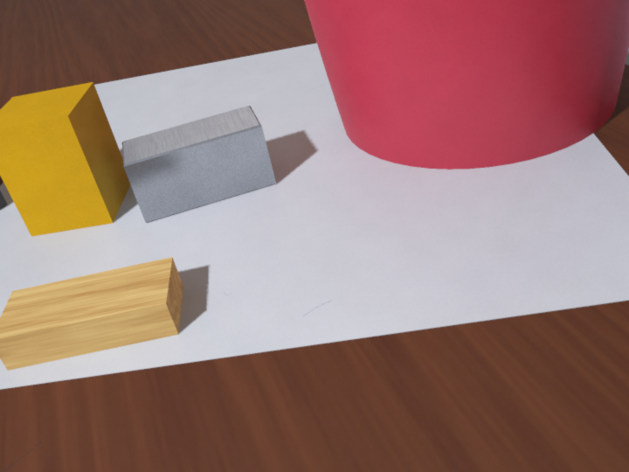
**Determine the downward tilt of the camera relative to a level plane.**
33 degrees

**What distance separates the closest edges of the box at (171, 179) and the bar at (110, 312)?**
2 in

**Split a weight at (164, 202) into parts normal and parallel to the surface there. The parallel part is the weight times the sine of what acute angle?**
90 degrees

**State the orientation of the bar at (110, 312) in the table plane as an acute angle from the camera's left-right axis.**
6 degrees

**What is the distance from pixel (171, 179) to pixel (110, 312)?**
3 in

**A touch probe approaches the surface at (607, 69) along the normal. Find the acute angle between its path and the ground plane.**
7 degrees

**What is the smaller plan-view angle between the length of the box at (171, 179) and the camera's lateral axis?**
16 degrees

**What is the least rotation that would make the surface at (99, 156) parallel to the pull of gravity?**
0 degrees

